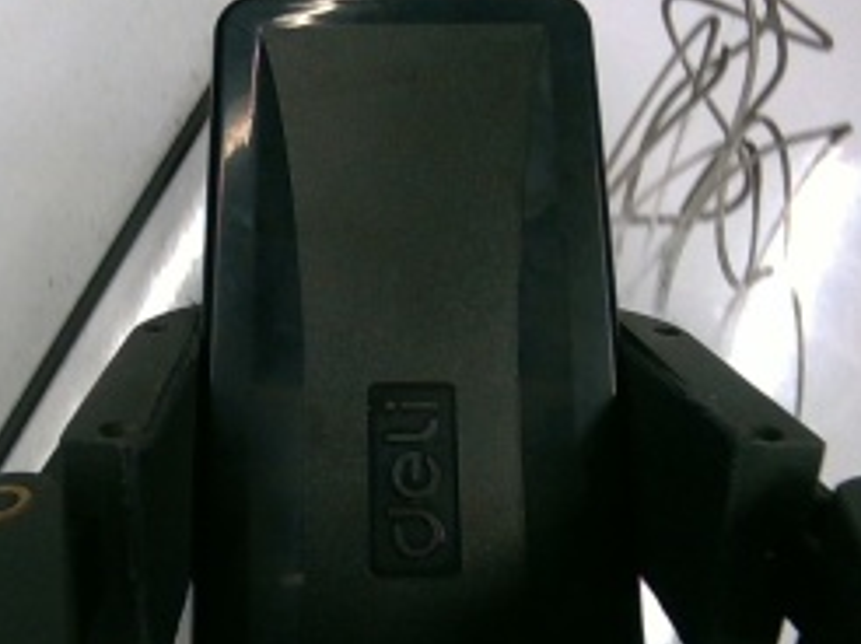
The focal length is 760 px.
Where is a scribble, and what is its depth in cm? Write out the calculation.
Position in the image: (684, 187)
Opposite edges: (635, 109), (810, 170)
Span in the image = sqrt((810 - 635)^2 + (170 - 109)^2) = 185 px
Real span: about 3.0 cm
Depth = focal length * real span / span in the image = 760 * 3.0 / 185 = 12.3 cm
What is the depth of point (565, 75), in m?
0.085
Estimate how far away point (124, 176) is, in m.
0.133
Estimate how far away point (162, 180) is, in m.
0.130
